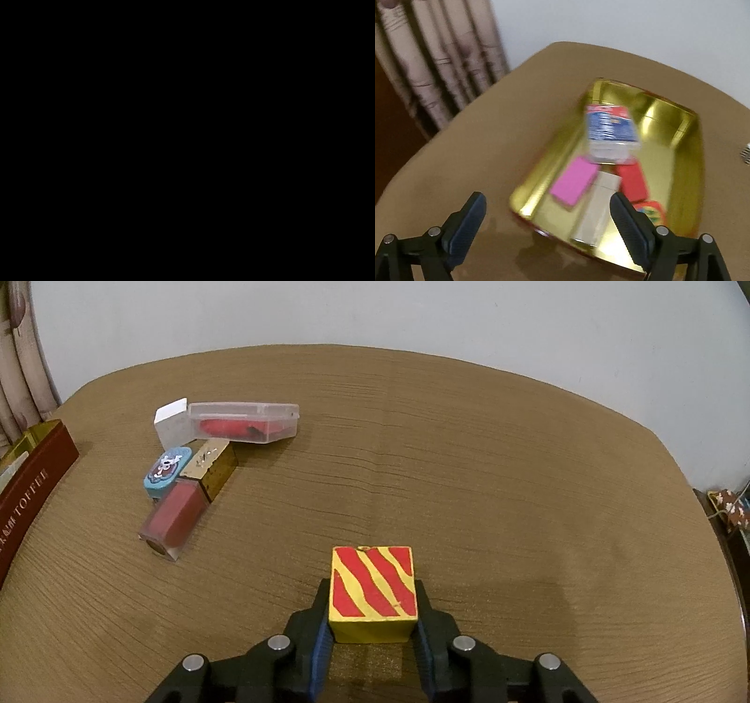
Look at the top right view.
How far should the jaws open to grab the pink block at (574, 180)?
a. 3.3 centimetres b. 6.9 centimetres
a
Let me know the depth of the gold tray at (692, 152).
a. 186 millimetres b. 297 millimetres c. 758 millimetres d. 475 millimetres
a
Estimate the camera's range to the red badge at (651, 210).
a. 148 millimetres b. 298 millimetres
a
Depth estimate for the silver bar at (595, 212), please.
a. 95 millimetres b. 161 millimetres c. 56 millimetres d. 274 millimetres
b
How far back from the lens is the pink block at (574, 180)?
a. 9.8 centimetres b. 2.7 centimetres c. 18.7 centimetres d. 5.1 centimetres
c
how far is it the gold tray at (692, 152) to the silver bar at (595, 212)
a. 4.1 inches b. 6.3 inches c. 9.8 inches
b
